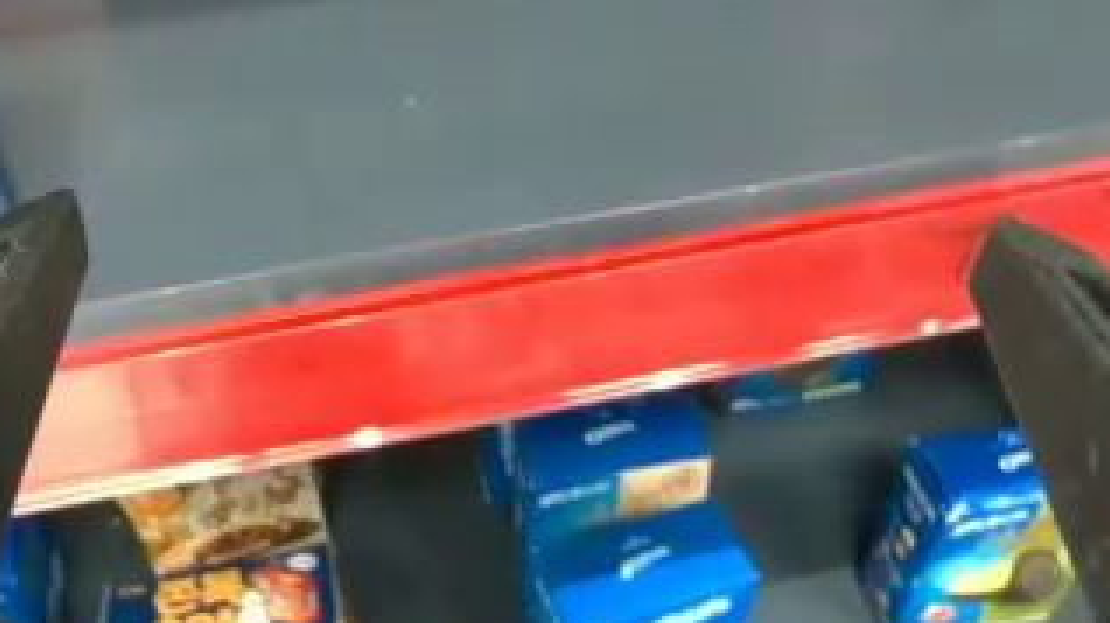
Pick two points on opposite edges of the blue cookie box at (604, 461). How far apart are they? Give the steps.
Actual size: about 9.7 cm
Endpoints: (515, 487), (704, 434)
Size in pixels = sqrt((704 - 515)^2 + (487 - 434)^2) = 196 px
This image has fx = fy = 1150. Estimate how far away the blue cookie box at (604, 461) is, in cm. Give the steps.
Distance = focal length * actual size / size in pixels = 1150 * 9.7 / 196 = 56.9 cm
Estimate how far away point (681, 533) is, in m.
0.54
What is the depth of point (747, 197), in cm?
28.8
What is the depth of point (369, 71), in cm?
32.8
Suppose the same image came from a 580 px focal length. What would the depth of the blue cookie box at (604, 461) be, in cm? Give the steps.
Distance = focal length * actual size / size in pixels = 580 * 9.7 / 196 = 28.7 cm
